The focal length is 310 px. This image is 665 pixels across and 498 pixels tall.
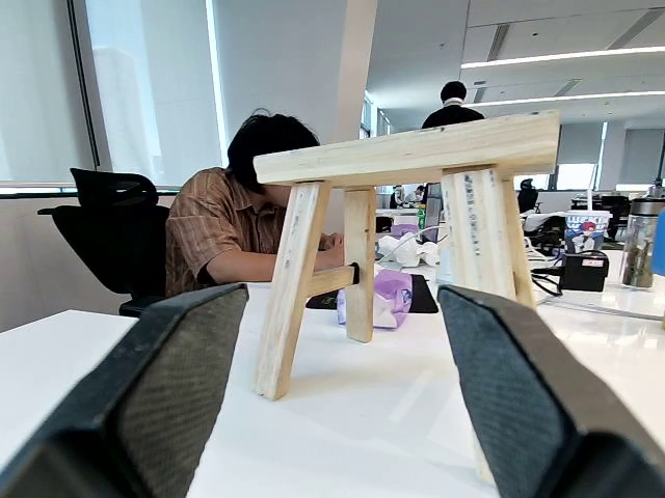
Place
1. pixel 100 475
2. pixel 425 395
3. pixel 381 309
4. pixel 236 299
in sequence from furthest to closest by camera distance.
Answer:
1. pixel 381 309
2. pixel 425 395
3. pixel 236 299
4. pixel 100 475

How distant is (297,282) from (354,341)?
0.186 metres

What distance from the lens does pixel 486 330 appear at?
7.0 centimetres

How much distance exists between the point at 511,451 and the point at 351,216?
0.326 m

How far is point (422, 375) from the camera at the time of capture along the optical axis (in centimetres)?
35.2

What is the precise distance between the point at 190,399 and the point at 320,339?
0.381m

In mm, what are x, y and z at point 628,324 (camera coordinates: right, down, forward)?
(439, 80, 476)

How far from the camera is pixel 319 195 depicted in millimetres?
276

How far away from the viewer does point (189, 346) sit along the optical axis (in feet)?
0.222

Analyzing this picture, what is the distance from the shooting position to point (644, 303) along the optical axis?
555 millimetres

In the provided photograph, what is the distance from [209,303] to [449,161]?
0.589ft

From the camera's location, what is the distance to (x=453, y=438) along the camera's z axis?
0.845 ft

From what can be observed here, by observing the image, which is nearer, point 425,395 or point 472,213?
point 472,213

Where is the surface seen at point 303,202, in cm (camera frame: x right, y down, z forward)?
(-3.2, -6.2, 28.1)

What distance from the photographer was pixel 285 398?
312 millimetres

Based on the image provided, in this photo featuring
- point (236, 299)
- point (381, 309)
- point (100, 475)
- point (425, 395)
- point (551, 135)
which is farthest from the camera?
point (381, 309)

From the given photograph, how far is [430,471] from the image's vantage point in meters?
0.227

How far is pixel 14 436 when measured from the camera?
0.258m

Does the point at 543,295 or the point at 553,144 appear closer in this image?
the point at 553,144

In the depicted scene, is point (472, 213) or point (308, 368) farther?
point (308, 368)

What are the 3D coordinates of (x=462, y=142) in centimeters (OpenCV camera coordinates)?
(7.7, -8.0, 19.5)

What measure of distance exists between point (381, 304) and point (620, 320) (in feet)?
1.249

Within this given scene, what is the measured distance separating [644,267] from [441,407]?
0.653 meters
